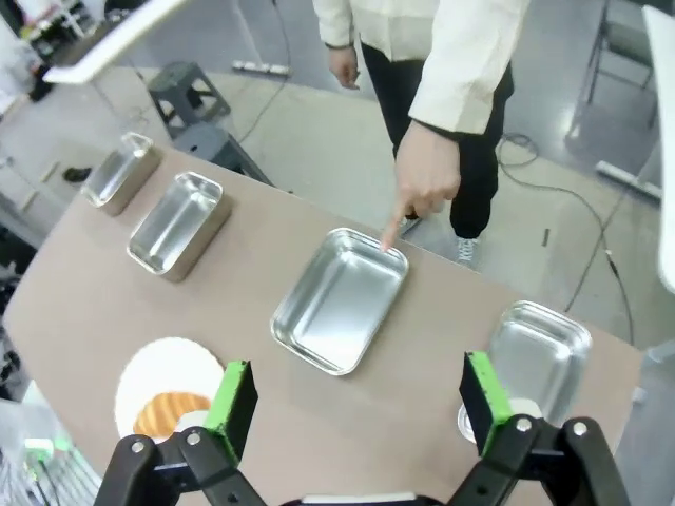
what depth is the bread at [169, 412] at
Measure in cm. Digits only. 47.3
From the camera, how far is the surface at [71, 156]? Measure in cm. Digits only. 243.1
how far apart the bread at [169, 412] and the container at [340, 300]
Measure in cm. Digits only. 29.7
Assess if the surface at [435, 327] is at a larger distance from the camera than the surface at [645, 129]. True or false? false
Who's closer to the camera, the container at [340, 300] or the surface at [242, 172]? container at [340, 300]
Depth order question: does the surface at [295, 290] come after the surface at [523, 110] going away from the camera? True or false? false
Quick one: depth of the surface at [462, 83]? Measure in cm. Digits only. 39.5
